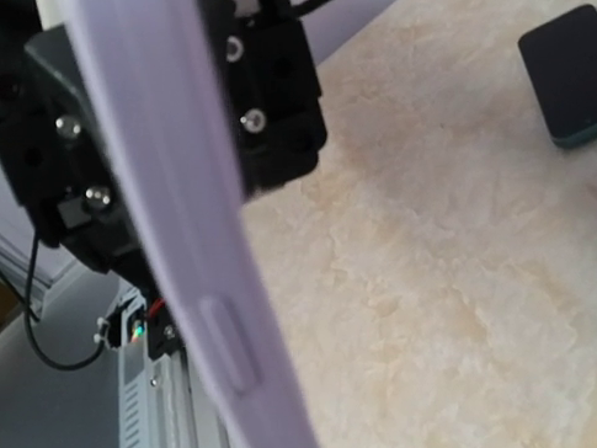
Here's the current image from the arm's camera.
Operator: Compute the depth of the point at 116,350 in camera coordinates. (in mm) Roughly is fine. Leave out the unit.
Robot: 628
Operator: How much distance separates the camera from the point at 289,394 (mm)? Roughly is fine. Leave out the unit.
Robot: 90
Operator: From where the camera stands, is the point at 472,6 or the point at 548,24 closer?
Robot: point at 548,24
Operator: Is distance camera to the point at 289,168 smaller than 100 mm? (Y/N)
Robot: N
Operator: Find how much deeper the point at 442,53 is than the point at 437,164 in this image. (in mm) Roughly is fine. Leave out the unit.
Robot: 90
Operator: Can you measure the point at 437,164 to the point at 289,394 (mm)? Roughly is fine. Leave out the unit.
Robot: 416
